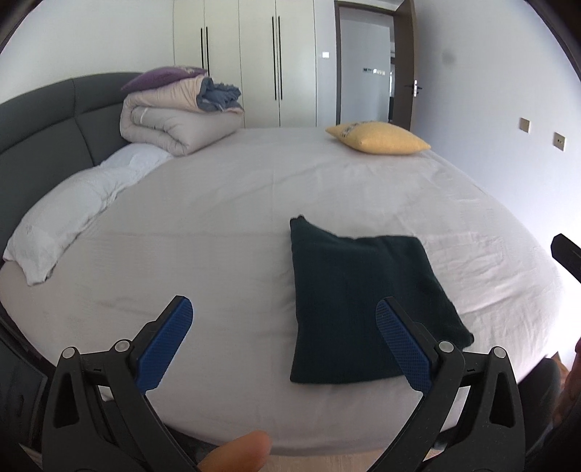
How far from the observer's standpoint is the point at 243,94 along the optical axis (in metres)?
2.269

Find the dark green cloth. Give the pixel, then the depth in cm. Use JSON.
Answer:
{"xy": [367, 308], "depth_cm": 33.8}

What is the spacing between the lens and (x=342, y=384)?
0.246 meters

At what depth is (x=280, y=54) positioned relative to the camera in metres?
1.852

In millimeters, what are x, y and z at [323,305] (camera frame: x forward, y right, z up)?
(347, 64, -112)

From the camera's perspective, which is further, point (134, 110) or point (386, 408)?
point (134, 110)

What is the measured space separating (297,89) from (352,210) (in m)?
2.108

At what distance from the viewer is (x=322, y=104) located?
6.877ft

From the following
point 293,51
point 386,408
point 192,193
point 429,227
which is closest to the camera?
point 386,408

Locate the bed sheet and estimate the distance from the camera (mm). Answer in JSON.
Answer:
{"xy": [225, 232], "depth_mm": 547}

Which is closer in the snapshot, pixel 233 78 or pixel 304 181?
pixel 304 181

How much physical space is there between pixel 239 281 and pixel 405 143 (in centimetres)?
103.5

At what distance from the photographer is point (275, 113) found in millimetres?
2330

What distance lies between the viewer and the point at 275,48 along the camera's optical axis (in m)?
1.819

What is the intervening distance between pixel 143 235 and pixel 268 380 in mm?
504

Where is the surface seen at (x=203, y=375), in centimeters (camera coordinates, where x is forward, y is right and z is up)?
(25.6, -11.3, -19.7)

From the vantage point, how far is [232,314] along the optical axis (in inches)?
13.84

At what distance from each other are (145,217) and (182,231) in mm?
195

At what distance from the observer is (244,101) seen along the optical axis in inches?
91.38
